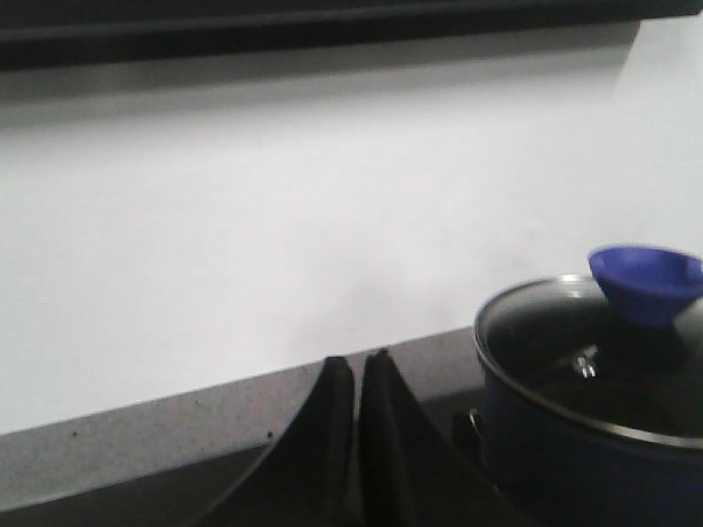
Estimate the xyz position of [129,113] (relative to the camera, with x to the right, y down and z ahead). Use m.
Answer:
(-0.164, -0.111, 0.425)

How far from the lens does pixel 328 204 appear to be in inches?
19.77

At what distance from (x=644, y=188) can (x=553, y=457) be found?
1.423 ft

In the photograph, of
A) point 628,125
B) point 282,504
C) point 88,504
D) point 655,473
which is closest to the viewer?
point 282,504

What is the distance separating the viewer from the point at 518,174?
1.814 ft

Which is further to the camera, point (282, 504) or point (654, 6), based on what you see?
point (654, 6)

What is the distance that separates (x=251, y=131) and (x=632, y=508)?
0.36 metres

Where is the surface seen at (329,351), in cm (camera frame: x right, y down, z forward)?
(-2.2, 8.6, 56.6)

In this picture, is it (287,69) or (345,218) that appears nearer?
(287,69)

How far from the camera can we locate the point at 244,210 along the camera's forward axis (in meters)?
0.48

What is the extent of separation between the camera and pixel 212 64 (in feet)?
1.41

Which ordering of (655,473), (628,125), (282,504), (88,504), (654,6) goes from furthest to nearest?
(628,125) → (654,6) → (88,504) → (655,473) → (282,504)

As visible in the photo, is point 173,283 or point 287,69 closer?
point 287,69

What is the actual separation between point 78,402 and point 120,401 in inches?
1.30

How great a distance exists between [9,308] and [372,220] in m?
0.30

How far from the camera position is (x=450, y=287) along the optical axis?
57.9 cm

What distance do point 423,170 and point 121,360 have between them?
1.021ft

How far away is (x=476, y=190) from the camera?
54.5 cm

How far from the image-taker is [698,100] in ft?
1.91

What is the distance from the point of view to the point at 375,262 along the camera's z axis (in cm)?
54.1

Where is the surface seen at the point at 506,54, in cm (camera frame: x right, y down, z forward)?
(13.7, -18.5, 50.1)

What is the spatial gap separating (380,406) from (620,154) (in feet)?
1.88

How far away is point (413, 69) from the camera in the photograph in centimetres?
48.0
